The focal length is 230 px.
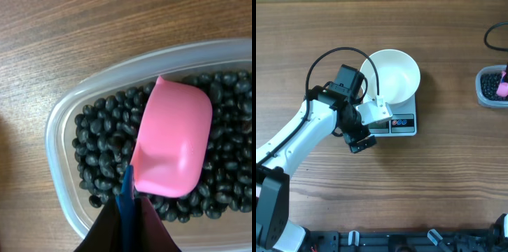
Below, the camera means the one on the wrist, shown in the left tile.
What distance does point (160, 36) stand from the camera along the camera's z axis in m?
0.185

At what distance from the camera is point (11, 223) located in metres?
0.270

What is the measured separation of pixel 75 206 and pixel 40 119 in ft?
0.367

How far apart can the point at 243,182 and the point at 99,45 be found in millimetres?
158

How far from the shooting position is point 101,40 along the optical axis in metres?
0.200

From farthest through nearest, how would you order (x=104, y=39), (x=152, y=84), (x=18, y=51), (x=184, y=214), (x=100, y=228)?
(x=18, y=51), (x=104, y=39), (x=184, y=214), (x=152, y=84), (x=100, y=228)

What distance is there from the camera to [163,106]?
0.407 ft

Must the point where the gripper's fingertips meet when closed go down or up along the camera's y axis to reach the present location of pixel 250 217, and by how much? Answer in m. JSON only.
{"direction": "down", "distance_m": 0.044}

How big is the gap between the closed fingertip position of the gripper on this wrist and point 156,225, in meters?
0.028

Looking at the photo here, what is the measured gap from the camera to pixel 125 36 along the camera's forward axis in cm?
19.3

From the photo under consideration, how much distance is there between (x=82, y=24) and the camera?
20.2 centimetres

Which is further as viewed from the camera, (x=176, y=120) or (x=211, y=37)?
(x=211, y=37)

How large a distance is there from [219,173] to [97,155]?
82mm

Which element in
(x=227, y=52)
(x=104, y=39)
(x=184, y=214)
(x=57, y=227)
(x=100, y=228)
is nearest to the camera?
(x=100, y=228)

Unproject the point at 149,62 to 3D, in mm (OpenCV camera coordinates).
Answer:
(13, -34, 122)

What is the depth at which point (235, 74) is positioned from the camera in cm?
13.7

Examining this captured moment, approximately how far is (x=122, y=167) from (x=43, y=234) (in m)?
0.177

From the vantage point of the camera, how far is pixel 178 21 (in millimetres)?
180

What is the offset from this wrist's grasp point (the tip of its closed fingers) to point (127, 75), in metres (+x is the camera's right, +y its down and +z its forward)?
(-0.001, -0.063, 0.031)

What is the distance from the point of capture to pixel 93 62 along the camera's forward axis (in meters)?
0.206

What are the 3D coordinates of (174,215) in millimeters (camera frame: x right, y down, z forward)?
(34, 63, 157)

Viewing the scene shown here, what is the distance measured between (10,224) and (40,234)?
0.137ft

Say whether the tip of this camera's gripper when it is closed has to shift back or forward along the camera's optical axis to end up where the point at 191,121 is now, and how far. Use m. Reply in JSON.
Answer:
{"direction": "forward", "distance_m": 0.026}

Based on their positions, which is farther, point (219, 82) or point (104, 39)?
point (104, 39)

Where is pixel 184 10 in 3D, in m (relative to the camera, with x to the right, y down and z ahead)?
(0.046, -0.091, 0.177)

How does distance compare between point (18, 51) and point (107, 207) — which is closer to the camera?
point (107, 207)

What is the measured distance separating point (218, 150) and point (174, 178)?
4.8cm
